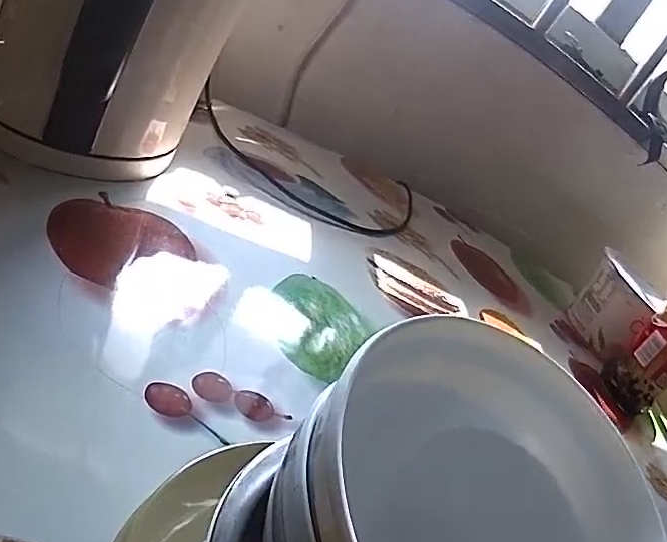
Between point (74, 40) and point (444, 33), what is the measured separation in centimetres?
41.8

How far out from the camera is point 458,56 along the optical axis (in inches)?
24.44

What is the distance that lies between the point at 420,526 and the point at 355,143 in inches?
21.57

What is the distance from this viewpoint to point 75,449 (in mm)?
198

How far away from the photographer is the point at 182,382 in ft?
0.833

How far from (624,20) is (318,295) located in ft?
2.063

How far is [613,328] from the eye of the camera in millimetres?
585

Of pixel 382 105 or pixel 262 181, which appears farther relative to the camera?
pixel 382 105

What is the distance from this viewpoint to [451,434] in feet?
0.531

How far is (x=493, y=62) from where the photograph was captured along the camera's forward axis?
2.057 ft

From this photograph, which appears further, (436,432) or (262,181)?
(262,181)

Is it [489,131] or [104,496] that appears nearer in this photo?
[104,496]

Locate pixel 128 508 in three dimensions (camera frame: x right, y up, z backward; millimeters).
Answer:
(-70, -80, -191)

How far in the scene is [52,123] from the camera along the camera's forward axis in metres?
0.317

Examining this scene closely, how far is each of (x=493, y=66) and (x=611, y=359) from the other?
322mm

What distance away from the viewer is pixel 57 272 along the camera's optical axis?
10.46 inches

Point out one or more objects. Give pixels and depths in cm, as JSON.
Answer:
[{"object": "metal dish", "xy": [238, 502], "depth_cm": 12.7}]

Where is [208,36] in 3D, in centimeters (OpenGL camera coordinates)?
(-6.6, 14.1, -34.1)
